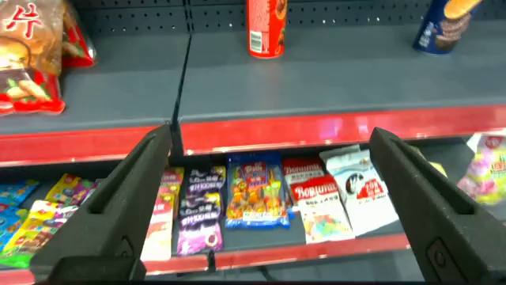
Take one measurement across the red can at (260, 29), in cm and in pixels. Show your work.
True size ≈ 6.4 cm
Edges: (247, 29), (285, 29)
Size in pixels = 285 − 247 = 38 px
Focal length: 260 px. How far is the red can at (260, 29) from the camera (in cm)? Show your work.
Distance = focal length × true size / size in pixels = 260 × 6.4 / 38 = 43.8 cm
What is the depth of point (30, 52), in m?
0.352
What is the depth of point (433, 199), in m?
0.083
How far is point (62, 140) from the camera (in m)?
0.335
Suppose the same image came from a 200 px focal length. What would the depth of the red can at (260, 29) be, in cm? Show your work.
Distance = focal length × true size / size in pixels = 200 × 6.4 / 38 = 33.7 cm
